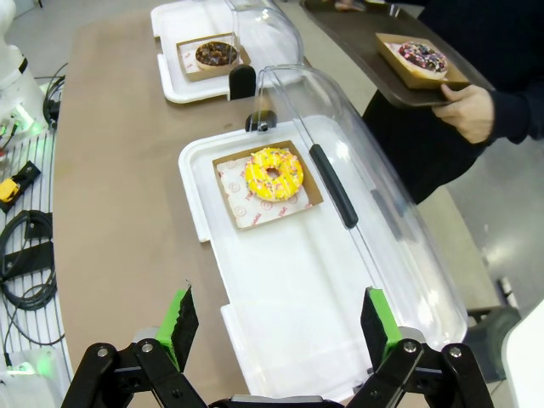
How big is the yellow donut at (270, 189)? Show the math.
True size ≈ 9.3 cm
Edge pixels: (245, 174), (303, 174)
Apparent size = 303 - 245 = 58 px
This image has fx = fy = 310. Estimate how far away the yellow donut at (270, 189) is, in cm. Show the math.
Distance from the camera = focal length × true size / apparent size = 310 × 9.3 / 58 = 49.7 cm
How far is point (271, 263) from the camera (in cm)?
45.3
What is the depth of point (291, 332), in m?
0.41
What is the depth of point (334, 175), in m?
0.30
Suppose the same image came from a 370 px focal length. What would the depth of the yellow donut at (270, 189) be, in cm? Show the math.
Distance from the camera = focal length × true size / apparent size = 370 × 9.3 / 58 = 59.3 cm
